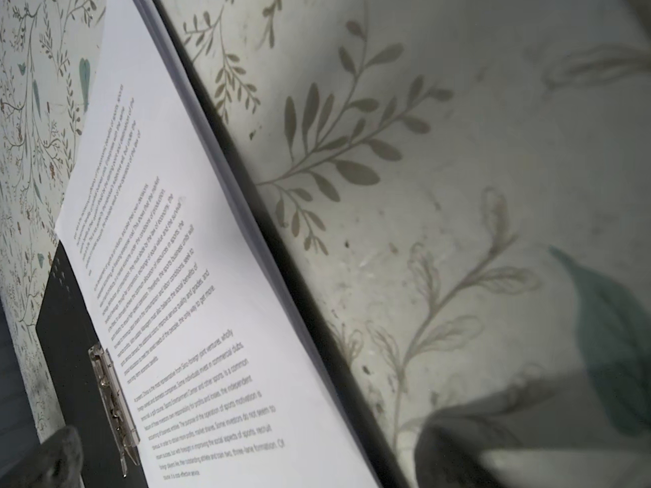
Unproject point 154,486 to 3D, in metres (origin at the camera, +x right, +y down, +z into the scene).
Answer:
(-0.126, 0.169, 0.223)

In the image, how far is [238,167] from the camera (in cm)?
12.5

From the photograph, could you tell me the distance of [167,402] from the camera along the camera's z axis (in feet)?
0.611

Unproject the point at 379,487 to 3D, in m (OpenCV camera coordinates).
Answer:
(0.016, 0.072, 0.110)

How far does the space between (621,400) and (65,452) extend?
4.75 inches

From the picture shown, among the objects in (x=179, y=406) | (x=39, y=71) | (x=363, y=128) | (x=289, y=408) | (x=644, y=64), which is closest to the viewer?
(x=644, y=64)

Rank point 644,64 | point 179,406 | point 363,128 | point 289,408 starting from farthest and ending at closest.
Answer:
point 179,406
point 289,408
point 363,128
point 644,64

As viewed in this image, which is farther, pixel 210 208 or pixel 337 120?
pixel 210 208

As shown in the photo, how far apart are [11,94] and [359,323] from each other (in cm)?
42.9

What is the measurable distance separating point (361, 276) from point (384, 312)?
11 millimetres

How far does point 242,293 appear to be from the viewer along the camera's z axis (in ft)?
0.429

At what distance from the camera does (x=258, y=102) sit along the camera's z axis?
0.115 meters

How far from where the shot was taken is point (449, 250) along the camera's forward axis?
90mm

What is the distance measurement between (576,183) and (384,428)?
7.6 centimetres

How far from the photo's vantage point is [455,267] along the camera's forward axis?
0.295 feet

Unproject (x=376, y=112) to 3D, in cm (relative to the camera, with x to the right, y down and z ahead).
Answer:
(1.2, -3.2, 9.4)

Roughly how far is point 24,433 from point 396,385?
0.893m

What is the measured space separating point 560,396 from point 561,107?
5.5 cm

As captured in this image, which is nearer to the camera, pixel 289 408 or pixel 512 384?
pixel 512 384

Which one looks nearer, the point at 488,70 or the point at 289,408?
the point at 488,70

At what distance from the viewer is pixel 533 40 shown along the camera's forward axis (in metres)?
0.076

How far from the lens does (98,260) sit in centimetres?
22.0

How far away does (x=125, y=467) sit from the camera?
0.252 metres
